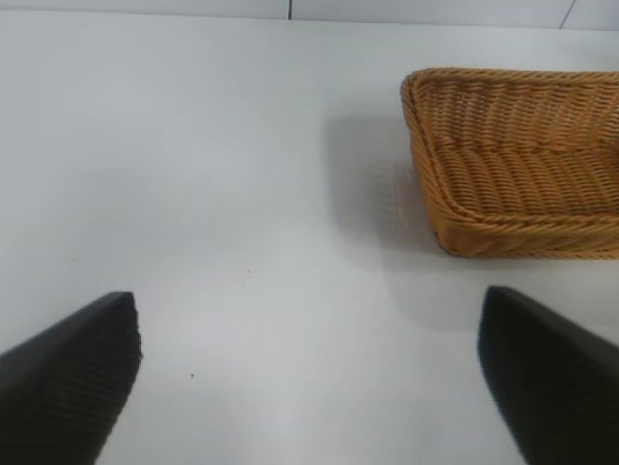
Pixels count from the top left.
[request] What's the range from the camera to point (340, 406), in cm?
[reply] The range from the camera to point (340, 406) is 36.7 cm.
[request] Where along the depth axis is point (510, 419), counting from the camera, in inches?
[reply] The range from the camera to point (510, 419) is 4.4 in.
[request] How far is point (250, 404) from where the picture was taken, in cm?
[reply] Seen from the camera, point (250, 404) lies at a depth of 36.3 cm.
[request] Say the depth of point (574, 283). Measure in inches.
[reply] From the lens, point (574, 283) is about 17.8 in away.
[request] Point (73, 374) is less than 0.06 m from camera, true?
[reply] no
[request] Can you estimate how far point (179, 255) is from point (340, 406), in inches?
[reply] The actual distance between point (340, 406) and point (179, 255) is close to 7.3 in.
